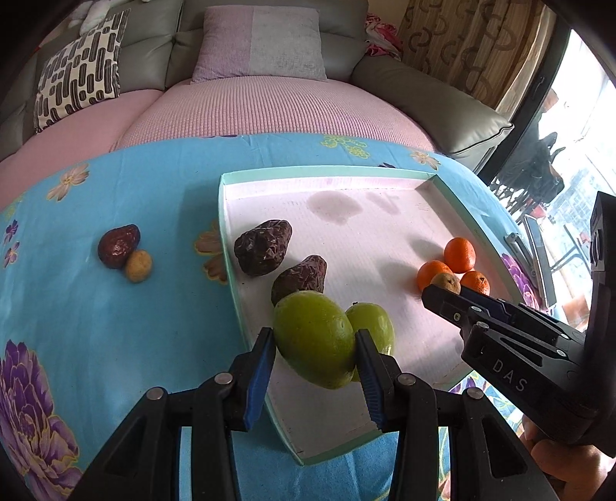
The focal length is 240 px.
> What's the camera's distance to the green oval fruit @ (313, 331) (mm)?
about 99 mm
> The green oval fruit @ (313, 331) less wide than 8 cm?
yes
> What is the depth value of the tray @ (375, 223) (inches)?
about 9.2 in
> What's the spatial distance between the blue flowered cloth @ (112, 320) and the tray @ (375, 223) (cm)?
about 25.6 cm
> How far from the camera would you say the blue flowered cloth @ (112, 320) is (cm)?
about 12.8 cm
